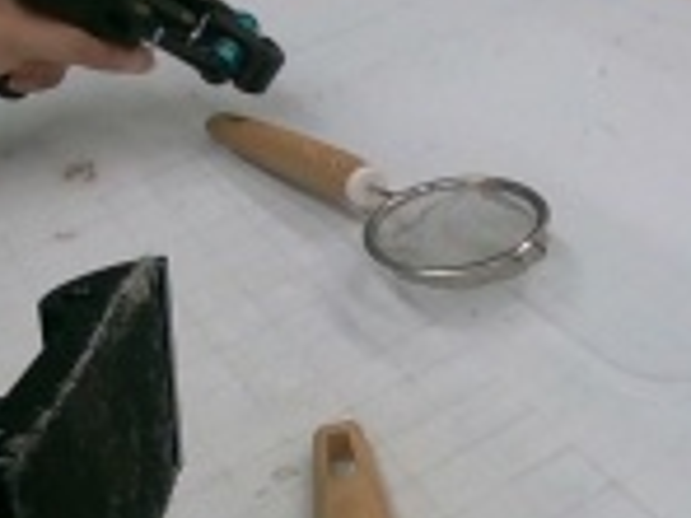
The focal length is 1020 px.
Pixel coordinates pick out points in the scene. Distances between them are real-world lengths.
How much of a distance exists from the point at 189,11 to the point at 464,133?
13.9 cm

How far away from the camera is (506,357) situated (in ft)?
1.147

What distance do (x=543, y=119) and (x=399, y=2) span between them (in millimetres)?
176

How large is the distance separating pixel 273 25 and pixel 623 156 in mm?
259

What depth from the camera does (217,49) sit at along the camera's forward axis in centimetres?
46.3

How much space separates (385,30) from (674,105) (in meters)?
0.184

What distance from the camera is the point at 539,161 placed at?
1.466ft

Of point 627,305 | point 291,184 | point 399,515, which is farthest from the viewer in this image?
point 291,184

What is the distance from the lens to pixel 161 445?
104 mm

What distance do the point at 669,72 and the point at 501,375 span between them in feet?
0.740

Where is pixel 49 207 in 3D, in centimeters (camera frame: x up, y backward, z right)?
(2.4, -48.5, -13.9)

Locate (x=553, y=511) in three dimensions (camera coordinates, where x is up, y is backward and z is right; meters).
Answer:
(-0.074, -0.293, 0.061)

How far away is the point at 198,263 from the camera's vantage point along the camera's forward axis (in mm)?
426

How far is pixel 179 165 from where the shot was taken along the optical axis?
49.5 cm

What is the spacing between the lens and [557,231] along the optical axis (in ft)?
1.322

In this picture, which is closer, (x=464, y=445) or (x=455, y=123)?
(x=464, y=445)

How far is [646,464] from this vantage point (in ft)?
0.986

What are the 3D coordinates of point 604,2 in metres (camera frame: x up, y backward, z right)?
(0.144, -0.567, 0.146)

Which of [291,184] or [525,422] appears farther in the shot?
[291,184]

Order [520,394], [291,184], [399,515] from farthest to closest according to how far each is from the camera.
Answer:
[291,184], [520,394], [399,515]

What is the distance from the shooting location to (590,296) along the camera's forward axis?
368 millimetres

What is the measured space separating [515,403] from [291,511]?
81mm
